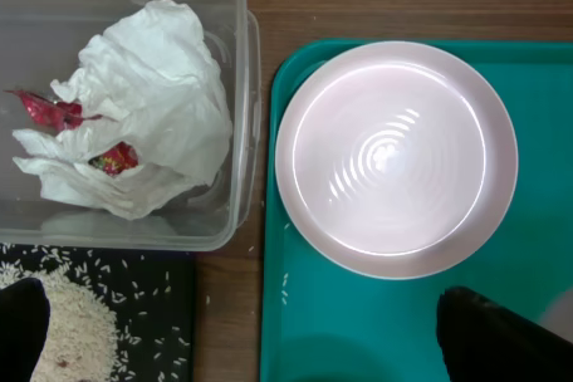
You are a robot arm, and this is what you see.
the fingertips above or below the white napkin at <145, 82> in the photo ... Below.
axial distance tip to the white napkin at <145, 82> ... 25 cm.
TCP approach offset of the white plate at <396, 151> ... 23 cm.
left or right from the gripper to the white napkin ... Left.
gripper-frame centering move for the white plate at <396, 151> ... Right 12 cm and down 7 cm.
